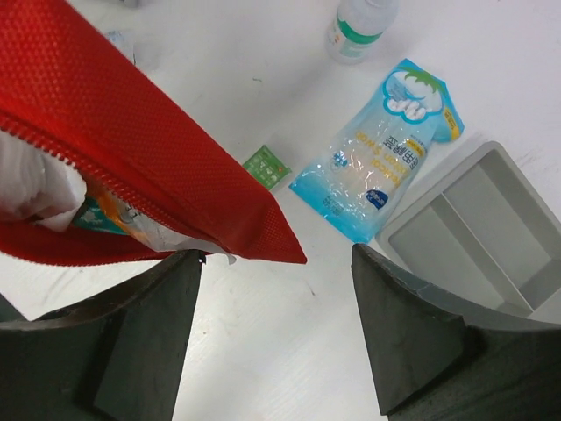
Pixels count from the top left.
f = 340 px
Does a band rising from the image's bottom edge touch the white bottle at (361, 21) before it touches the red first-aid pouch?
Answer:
No.
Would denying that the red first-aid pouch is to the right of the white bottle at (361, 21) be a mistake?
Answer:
No.
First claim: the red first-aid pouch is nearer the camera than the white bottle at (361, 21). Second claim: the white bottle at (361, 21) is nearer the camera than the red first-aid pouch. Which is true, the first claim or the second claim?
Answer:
The first claim.
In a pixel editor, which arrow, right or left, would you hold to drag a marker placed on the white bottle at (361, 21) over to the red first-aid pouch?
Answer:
Left.
